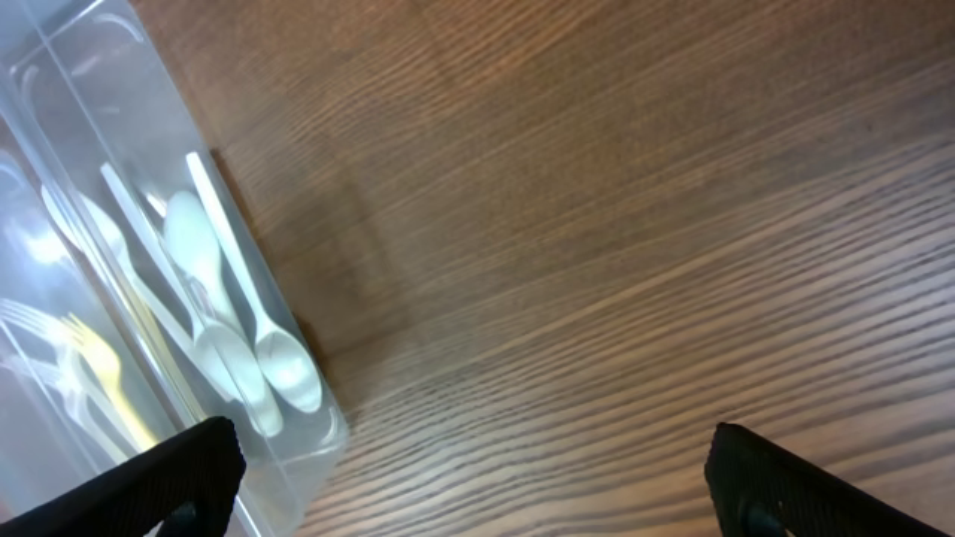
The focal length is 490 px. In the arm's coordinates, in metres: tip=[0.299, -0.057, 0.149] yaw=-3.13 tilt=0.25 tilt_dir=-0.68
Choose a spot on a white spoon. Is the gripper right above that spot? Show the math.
White spoon: pixel (190, 243)
Spot straight below the gripper: (536, 252)
Offset right in the image ≈ -0.207 m
Offset up in the image ≈ -0.006 m
Image right, in the arm's axes = (cos(yaw), sin(yaw)) = (cos(-3.13), sin(-3.13)) = (-1.000, -0.012)
Image up, in the arm's axes = (-sin(yaw), cos(yaw)) = (0.012, -1.000)
Move = offset right × image right + offset up × image up = -0.207 × (-1.000, -0.012) + (-0.006) × (0.012, -1.000) = (0.207, 0.008) m
Goal = tip + move = (0.299, -0.057) + (0.207, 0.008) = (0.506, -0.049) m
Distance to move = √(0.207² + 0.008²) = 0.207 m
Lined up (within 0.02 m)? 0.207 ≥ 0.02, so no
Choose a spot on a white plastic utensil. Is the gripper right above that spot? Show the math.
White plastic utensil: pixel (284, 357)
Spot straight below the gripper: (536, 252)
Offset right in the image ≈ -0.150 m
Offset up in the image ≈ -0.073 m
Image right, in the arm's axes = (cos(yaw), sin(yaw)) = (cos(-3.13), sin(-3.13)) = (-1.000, -0.012)
Image up, in the arm's axes = (-sin(yaw), cos(yaw)) = (0.012, -1.000)
Move = offset right × image right + offset up × image up = -0.150 × (-1.000, -0.012) + (-0.073) × (0.012, -1.000) = (0.149, 0.075) m
Goal = tip + move = (0.299, -0.057) + (0.149, 0.075) = (0.448, 0.018) m
Distance to move = √(0.149² + 0.075²) = 0.167 m
Lined up (within 0.02 m)? 0.167 ≥ 0.02, so no
